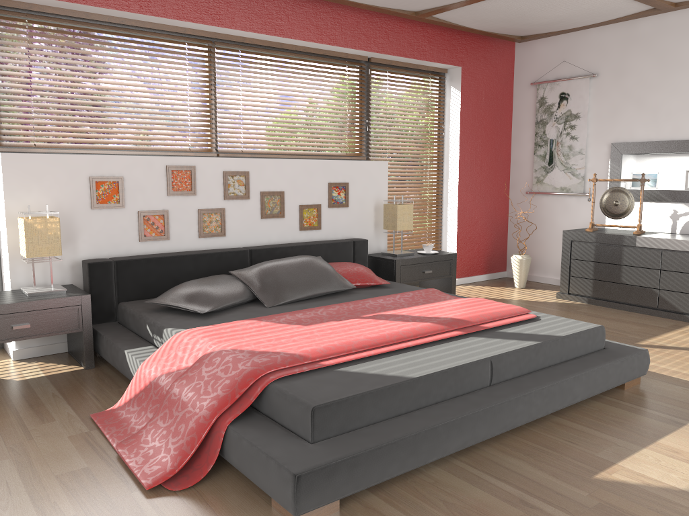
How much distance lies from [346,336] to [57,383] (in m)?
1.59

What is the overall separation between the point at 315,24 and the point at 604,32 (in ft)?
8.72

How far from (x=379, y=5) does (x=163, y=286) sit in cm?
265

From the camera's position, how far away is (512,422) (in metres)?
2.42

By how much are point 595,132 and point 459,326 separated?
3.45 metres

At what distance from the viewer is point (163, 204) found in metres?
3.94

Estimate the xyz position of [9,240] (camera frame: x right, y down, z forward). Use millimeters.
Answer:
(-1922, -98, 3420)

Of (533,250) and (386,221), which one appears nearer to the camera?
(386,221)

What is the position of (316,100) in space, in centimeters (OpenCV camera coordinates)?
(-23, -130, 493)

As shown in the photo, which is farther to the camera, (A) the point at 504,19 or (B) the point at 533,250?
(B) the point at 533,250

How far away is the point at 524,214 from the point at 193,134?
3.52 meters

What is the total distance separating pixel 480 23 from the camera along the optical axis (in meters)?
5.01

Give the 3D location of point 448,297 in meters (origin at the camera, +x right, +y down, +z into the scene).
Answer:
(0.64, 0.24, 3.66)

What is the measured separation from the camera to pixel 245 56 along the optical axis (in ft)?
14.7

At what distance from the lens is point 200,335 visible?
2.78 meters

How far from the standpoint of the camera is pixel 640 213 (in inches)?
194

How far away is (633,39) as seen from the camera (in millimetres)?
5146

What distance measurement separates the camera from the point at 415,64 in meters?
5.50

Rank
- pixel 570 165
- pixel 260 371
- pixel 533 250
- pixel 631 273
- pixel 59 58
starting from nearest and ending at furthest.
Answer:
pixel 260 371 < pixel 59 58 < pixel 631 273 < pixel 570 165 < pixel 533 250

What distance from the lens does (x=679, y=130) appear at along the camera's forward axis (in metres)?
4.91

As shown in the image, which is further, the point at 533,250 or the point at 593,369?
the point at 533,250

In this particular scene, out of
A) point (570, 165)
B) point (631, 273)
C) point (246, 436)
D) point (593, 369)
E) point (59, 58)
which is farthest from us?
point (570, 165)

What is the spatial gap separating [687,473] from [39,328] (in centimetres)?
306
